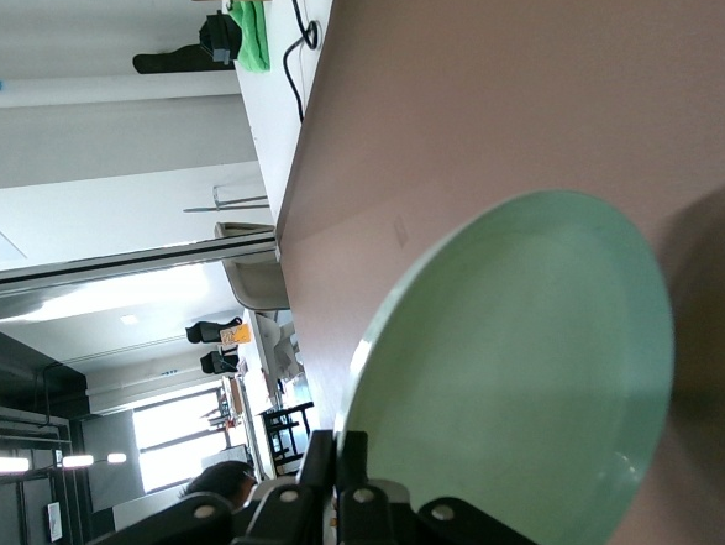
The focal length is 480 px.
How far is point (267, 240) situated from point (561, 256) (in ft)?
3.482

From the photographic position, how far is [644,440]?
0.197 meters

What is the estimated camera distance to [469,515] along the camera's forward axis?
107 millimetres

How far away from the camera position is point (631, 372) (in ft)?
0.632

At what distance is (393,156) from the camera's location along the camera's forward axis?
1.503 feet

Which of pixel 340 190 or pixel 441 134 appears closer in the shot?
pixel 441 134

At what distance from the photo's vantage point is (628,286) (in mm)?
180

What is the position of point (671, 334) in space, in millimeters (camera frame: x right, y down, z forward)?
(122, 24, 186)

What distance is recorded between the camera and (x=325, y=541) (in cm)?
13.1

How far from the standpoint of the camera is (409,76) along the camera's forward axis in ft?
1.311

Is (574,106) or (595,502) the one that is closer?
(595,502)

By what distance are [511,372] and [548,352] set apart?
1.7cm

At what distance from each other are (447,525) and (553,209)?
0.343 ft

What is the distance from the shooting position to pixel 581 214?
0.162 meters

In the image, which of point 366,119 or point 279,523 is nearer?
point 279,523

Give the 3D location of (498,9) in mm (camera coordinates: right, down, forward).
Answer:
(81, -156, 283)

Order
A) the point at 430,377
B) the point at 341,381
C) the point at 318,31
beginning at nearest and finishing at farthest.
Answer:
the point at 430,377 < the point at 318,31 < the point at 341,381

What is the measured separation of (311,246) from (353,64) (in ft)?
1.247

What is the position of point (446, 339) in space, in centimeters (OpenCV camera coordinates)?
(3.0, 2.4, 16.9)

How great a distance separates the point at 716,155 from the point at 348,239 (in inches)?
18.77

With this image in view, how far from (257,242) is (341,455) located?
1074 millimetres

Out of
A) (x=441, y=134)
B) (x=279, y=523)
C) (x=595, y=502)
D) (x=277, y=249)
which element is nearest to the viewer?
(x=279, y=523)

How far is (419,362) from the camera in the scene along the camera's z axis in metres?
0.167
